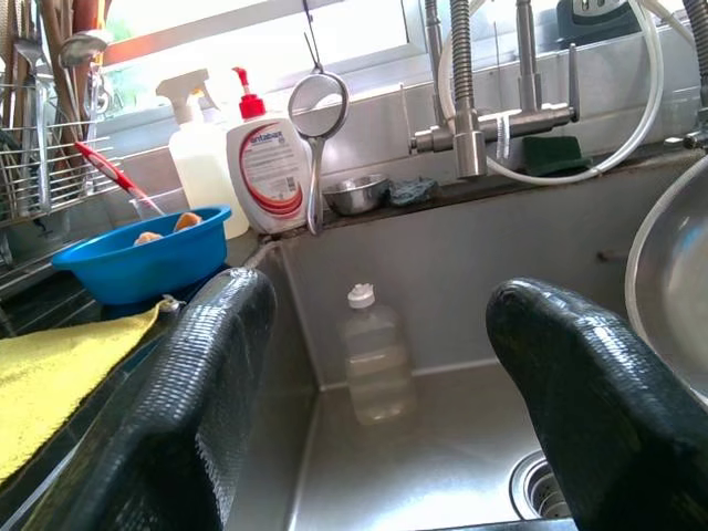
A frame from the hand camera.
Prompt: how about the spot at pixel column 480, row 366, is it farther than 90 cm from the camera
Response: No

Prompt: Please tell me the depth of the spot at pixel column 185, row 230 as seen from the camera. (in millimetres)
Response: Approx. 377 mm

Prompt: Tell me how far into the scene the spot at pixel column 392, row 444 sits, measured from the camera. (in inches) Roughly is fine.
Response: Approx. 19 in

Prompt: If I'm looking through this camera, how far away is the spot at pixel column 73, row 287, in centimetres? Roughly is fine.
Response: Approx. 49 cm

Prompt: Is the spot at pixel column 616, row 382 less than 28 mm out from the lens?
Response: No

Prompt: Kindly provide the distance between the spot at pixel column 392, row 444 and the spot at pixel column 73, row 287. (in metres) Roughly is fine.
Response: Approx. 0.40 m

